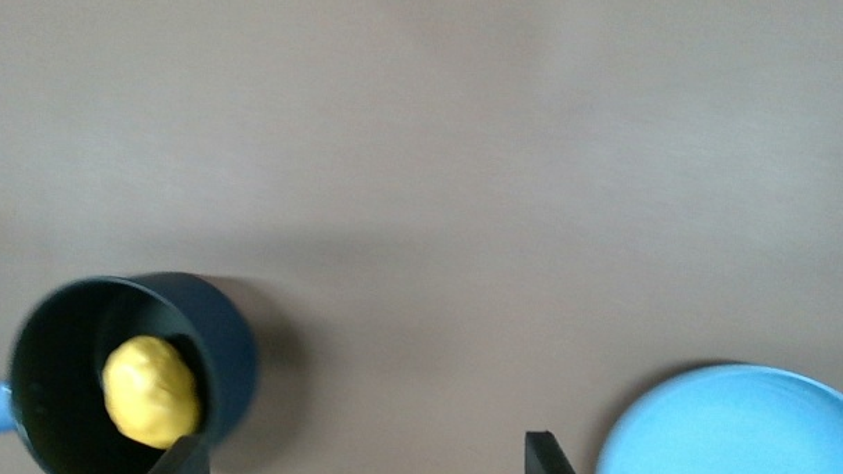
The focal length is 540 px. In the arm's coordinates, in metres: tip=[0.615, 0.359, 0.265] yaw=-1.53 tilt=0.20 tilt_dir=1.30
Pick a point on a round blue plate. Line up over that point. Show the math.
Round blue plate: at (736, 444)
Spot straight below the gripper: (450, 303)
Offset right in the image: about 0.209 m
Offset up in the image: about -0.101 m
Image right, in the arm's axes = (cos(yaw), sin(yaw)) = (cos(-1.53), sin(-1.53)) = (0.041, -0.999)
Image up, in the arm's axes = (-sin(yaw), cos(yaw)) = (0.999, 0.041)
Move = offset right * image right + offset up * image up = 0.209 * (0.041, -0.999) + (-0.101) * (0.999, 0.041) = (-0.092, -0.213) m
Target = tip + move = (0.615, 0.359) + (-0.092, -0.213) = (0.523, 0.146) m
Length of the move = sqrt((-0.092)^2 + (-0.213)^2) = 0.232 m
Already lined up (within 0.02 m)? 0.232 >= 0.02, so no
